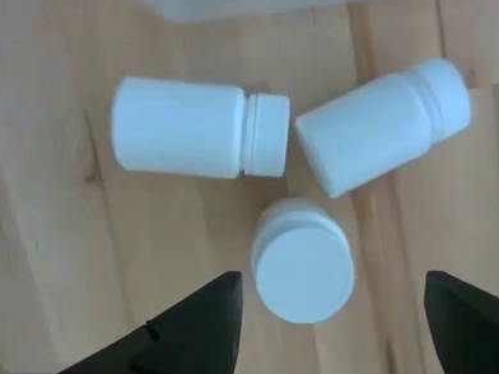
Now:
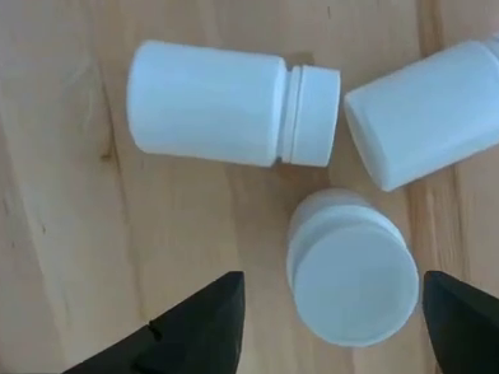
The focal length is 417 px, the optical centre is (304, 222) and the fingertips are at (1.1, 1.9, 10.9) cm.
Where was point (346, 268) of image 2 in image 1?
[299, 260]
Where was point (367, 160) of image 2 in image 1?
[316, 172]
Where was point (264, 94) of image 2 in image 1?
[226, 119]
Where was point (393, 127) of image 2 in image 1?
[335, 145]
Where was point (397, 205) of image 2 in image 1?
[346, 208]
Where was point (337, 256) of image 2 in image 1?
[291, 251]
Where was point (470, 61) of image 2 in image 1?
[392, 90]
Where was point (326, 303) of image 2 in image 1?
[284, 288]
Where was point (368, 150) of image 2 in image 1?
[317, 164]
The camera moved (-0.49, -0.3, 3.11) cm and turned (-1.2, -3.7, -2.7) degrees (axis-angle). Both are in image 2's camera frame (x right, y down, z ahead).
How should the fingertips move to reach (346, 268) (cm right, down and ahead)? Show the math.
Match in image 1: (299, 260)
Lens distortion: small
Without the rotation = (299, 260) rotated by (1.2, 3.7, 2.7) degrees = (324, 252)
Disparity in x = 324 − 346 = -22 px
Pixels from centre = 324 − 304 = 20 px
Depth = (focal length × move right − pixels from centre × move ahead) ÷ disparity = (417 × (-0.49) − 20 × 3.11) ÷ (-22) = (-204.33 − 62.2) ÷ (-22) = -266.53 ÷ (-22) = 12.1 cm
Right of the camera = (x − centre x) × depth ÷ focal length = (346 − 304) × 12.1 ÷ 417 = 1.2 cm
Down from the camera = (y − centre y) × depth ÷ focal length = (268 − 222) × 12.1 ÷ 417 = 1.3 cm
From the fingertips = (right, down, depth) − fingertips = (1.2, 1.3, 12.1) − (1.1, 1.9, 10.9) = (0.1, -0.6, 1.2) cm
Between the fingers? maybe
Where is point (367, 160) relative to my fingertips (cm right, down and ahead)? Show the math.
Match in image 1: (316, 172)
Lens distortion: small
Without the rotation = (316, 172) rotated by (1.2, 3.7, 2.7) degrees = (346, 164)
Disparity in x = 346 − 367 = -21 px
Pixels from centre = 346 − 304 = 42 px
Depth = (focal length × move right − pixels from centre × move ahead) ÷ disparity = (417 × (-0.49) − 42 × 3.11) ÷ (-21) = (-204.33 − 130.62) ÷ (-21) = -334.95 ÷ (-21) = 15.9 cm
Right of the camera = (x − centre x) × depth ÷ focal length = (367 − 304) × 15.9 ÷ 417 = 2.4 cm
Down from the camera = (y − centre y) × depth ÷ focal length = (160 − 222) × 15.9 ÷ 417 = -2.4 cm
From the fingertips = (right, down, depth) − fingertips = (2.4, -2.4, 15.9) − (1.1, 1.9, 10.9) = (1.3, -4.3, 5.0) cm
Between the fingers? no
